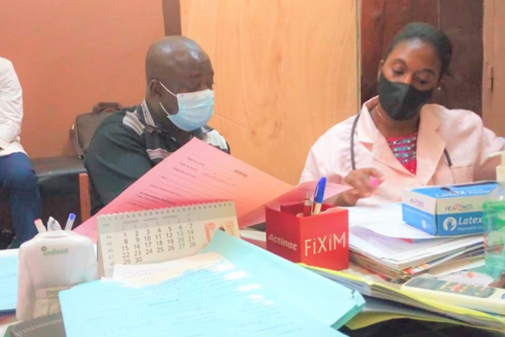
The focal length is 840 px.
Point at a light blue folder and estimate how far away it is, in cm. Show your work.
Position in the image: (292, 280)
Edge pixels: (213, 240), (356, 314)
Size in pixels = √((356 − 213)² + (314 − 240)²) = 161 px
True size ≈ 19.6 cm
Distance = focal length × true size / size in pixels = 840 × 19.6 / 161 = 102.3 cm
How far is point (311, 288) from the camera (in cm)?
101.1
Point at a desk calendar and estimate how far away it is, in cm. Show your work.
Position in the image: (161, 233)
Edge pixels: (98, 247), (235, 217)
Size in pixels = √((235 − 98)² + (247 − 217)²) = 140 px
True size ≈ 19.4 cm
Distance = focal length × true size / size in pixels = 840 × 19.4 / 140 = 116.4 cm
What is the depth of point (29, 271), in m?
1.052
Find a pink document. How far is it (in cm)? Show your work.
Position in the image: (205, 185)
Edge pixels: (75, 230), (347, 188)
Size in pixels = √((347 − 75)² + (230 − 188)²) = 275 px
True size ≈ 38.7 cm
Distance = focal length × true size / size in pixels = 840 × 38.7 / 275 = 118.2 cm
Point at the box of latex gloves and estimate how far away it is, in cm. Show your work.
Position in the image: (447, 208)
Edge pixels: (403, 212), (482, 205)
Size in pixels = √((482 − 403)² + (212 − 205)²) = 79 px
True size ≈ 12.2 cm
Distance = focal length × true size / size in pixels = 840 × 12.2 / 79 = 129.7 cm
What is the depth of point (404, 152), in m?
1.859
